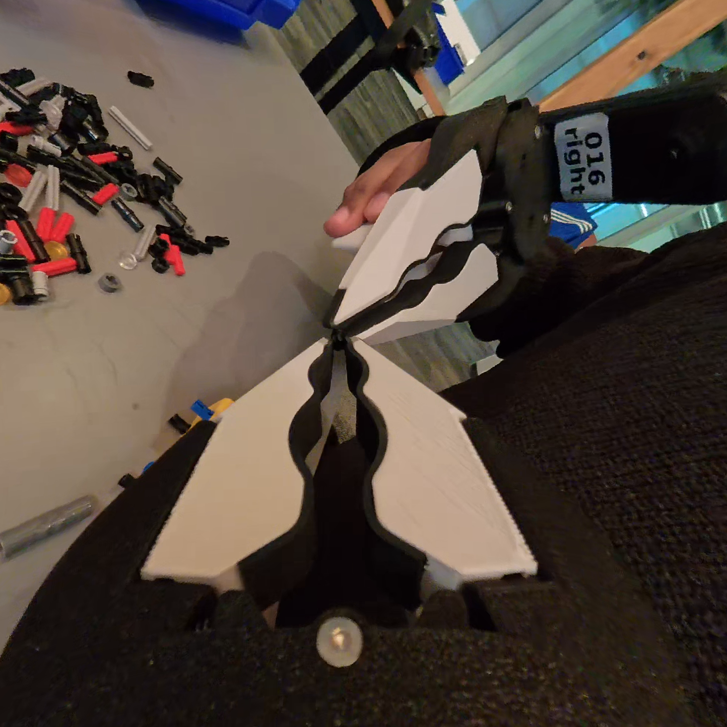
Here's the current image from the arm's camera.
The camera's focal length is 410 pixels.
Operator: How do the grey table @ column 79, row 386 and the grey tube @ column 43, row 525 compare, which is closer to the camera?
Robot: the grey tube
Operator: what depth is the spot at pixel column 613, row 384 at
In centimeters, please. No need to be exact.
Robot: 20 cm
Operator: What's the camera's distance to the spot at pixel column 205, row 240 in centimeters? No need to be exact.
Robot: 23 cm
